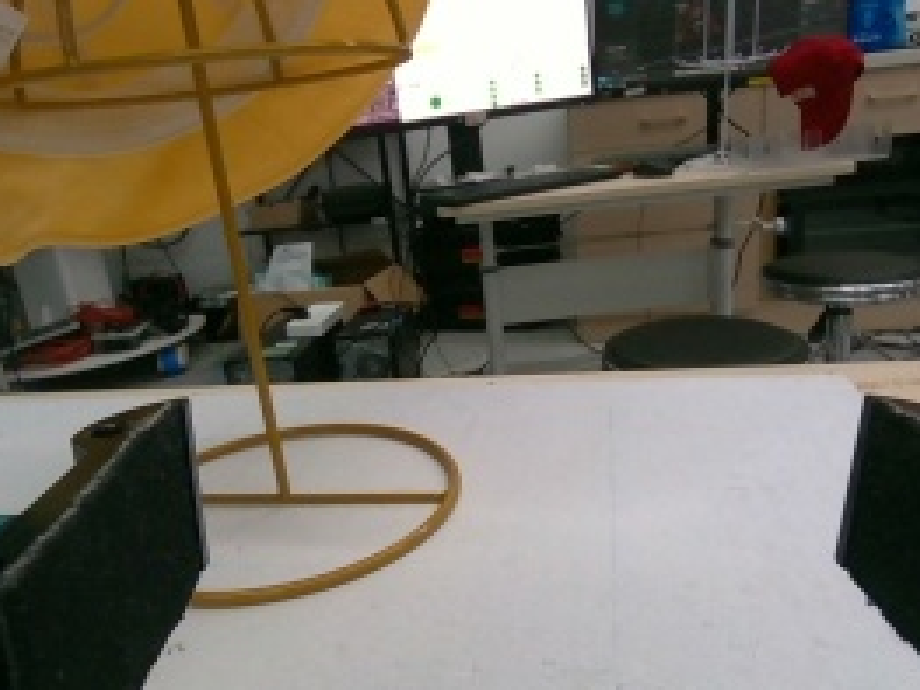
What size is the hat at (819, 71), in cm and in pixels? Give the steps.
True size ~ 16.9 cm
Edges: (806, 41), (843, 124)
Size in the image = sqrt((843 - 806)**2 + (124 - 41)**2) = 91 px
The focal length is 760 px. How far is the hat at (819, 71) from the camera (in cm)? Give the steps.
Distance from the camera = focal length * true size / size in the image = 760 * 16.9 / 91 = 141.1 cm
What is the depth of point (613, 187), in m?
1.456
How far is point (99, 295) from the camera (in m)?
2.864
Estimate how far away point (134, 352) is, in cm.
270.3
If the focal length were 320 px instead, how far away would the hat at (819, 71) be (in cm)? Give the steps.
Distance from the camera = focal length * true size / size in the image = 320 * 16.9 / 91 = 59.4 cm
